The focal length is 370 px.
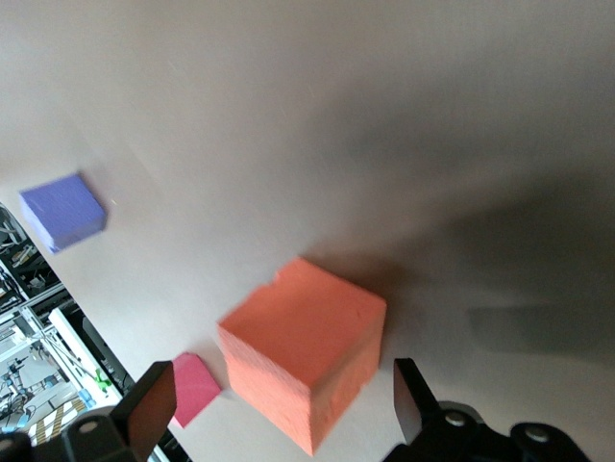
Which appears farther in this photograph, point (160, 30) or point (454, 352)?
point (160, 30)

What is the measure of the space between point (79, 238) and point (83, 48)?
242 mm

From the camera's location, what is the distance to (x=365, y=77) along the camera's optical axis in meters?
0.137

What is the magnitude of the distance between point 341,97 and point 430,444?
12.1cm

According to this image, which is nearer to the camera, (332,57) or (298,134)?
(332,57)

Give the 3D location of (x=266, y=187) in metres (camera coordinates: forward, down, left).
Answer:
(0.206, -0.025, 0.024)

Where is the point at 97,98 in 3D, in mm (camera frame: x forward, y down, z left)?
(291, -106, 168)

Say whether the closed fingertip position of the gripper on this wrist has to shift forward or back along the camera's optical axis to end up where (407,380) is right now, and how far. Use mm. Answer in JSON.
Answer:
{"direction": "back", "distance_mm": 33}

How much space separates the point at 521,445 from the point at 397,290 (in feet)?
0.295

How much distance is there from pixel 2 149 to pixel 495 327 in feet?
2.541

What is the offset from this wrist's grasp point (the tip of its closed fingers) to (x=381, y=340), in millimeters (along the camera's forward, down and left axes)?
(35, -2, -49)

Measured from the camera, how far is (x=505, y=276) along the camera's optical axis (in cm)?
13.9

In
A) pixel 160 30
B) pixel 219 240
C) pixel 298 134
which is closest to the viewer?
pixel 298 134

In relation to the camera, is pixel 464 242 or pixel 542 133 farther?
pixel 464 242

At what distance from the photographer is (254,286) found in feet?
0.890

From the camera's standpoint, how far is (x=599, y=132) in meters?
0.101

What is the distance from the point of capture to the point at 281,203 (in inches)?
8.06

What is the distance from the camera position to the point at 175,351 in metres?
0.522

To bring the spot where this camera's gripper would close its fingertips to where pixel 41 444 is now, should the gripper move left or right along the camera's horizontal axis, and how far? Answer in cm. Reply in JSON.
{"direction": "left", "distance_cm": 6.6}

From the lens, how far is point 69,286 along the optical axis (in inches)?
34.76

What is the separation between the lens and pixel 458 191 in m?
0.135

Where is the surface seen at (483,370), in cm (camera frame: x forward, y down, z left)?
(16.9, 6.3, -7.9)

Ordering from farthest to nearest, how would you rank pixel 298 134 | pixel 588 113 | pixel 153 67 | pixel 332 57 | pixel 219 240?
pixel 219 240 → pixel 153 67 → pixel 298 134 → pixel 332 57 → pixel 588 113

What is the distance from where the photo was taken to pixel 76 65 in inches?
11.30

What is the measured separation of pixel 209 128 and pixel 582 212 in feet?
0.595

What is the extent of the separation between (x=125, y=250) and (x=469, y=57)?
0.429 m

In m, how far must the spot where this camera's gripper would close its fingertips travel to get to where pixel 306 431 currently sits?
0.035
